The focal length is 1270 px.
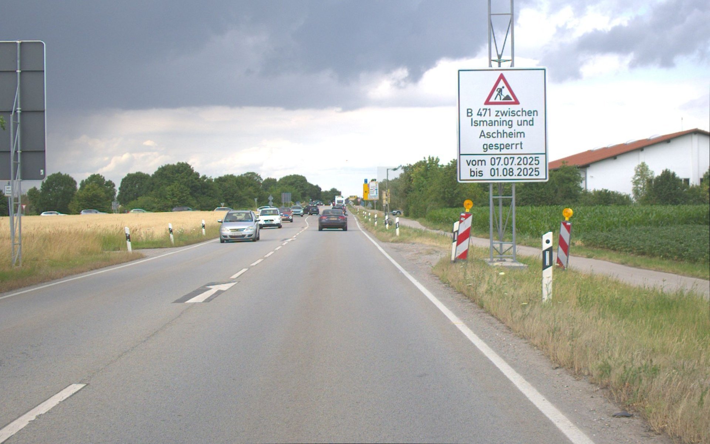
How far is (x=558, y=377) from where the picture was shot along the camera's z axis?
36.3 feet

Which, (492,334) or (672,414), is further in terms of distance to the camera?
(492,334)

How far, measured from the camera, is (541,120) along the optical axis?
27.8 m

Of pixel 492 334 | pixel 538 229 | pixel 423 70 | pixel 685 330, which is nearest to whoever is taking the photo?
pixel 685 330

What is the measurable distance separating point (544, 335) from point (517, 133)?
14.6 metres

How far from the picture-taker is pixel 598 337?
12211mm

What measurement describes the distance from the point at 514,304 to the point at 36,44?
1909 centimetres

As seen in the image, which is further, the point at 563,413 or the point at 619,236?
the point at 619,236

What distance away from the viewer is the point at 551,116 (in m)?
27.7

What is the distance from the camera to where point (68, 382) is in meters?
10.7

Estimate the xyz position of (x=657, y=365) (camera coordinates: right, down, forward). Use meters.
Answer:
(2.40, 1.16, 9.99)

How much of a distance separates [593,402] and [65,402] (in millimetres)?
4011

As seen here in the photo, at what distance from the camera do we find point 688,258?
1386 inches

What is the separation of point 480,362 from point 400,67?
16286mm

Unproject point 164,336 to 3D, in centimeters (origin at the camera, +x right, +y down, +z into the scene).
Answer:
(-212, 133, 1425)

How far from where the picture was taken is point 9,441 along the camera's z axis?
8.03m

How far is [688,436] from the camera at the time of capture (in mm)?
7794

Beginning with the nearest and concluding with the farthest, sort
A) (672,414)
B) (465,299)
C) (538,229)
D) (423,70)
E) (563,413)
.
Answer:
(672,414), (563,413), (465,299), (423,70), (538,229)

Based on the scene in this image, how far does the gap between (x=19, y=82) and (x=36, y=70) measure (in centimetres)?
55

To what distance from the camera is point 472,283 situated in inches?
854

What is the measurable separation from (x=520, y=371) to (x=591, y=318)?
296cm

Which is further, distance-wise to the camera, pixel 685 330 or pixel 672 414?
pixel 685 330

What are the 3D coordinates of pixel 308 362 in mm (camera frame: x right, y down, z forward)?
(-414, 1366, 12043)
